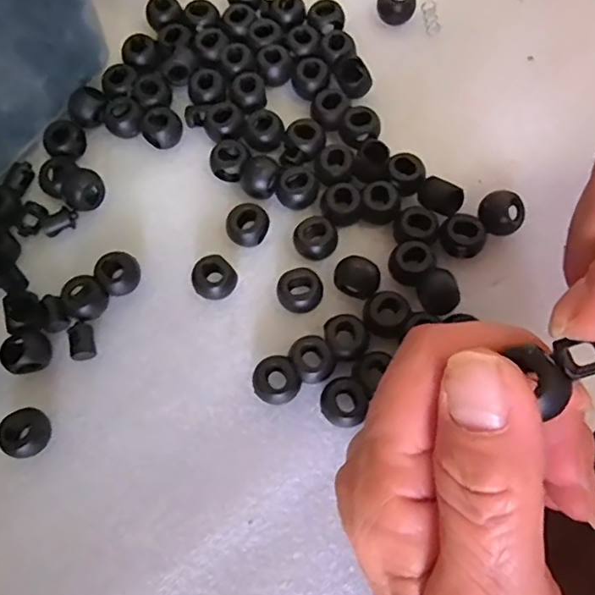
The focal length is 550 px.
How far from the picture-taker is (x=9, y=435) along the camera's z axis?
22.3cm

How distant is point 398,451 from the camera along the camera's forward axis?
0.137 meters

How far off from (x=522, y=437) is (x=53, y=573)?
19.4 cm

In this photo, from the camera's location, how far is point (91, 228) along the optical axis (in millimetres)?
259

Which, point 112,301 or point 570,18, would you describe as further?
point 570,18

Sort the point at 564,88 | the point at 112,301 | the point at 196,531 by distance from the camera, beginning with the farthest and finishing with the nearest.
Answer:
the point at 564,88 > the point at 112,301 > the point at 196,531

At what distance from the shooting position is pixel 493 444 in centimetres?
11.8

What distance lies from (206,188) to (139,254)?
4.4 cm

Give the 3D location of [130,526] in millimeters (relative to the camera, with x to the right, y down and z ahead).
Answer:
(-66, 91, 220)

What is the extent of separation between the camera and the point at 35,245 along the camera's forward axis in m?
0.259

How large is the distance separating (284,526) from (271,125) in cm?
17.5

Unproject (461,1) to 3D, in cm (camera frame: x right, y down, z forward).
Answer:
(8.8, -15.9, 29.7)

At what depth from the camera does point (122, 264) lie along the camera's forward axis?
9.44 inches

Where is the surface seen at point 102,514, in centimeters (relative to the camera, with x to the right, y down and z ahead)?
(-7.8, 8.7, 22.3)

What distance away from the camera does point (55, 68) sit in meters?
0.253

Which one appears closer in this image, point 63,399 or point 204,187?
point 63,399

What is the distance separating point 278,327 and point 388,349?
46 mm

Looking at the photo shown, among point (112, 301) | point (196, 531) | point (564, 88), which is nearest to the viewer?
point (196, 531)

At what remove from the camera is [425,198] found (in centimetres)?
24.1

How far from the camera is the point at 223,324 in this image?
238mm

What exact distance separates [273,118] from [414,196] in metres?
0.076

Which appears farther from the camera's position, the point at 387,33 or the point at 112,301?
the point at 387,33

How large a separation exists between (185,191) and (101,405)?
10.5 centimetres
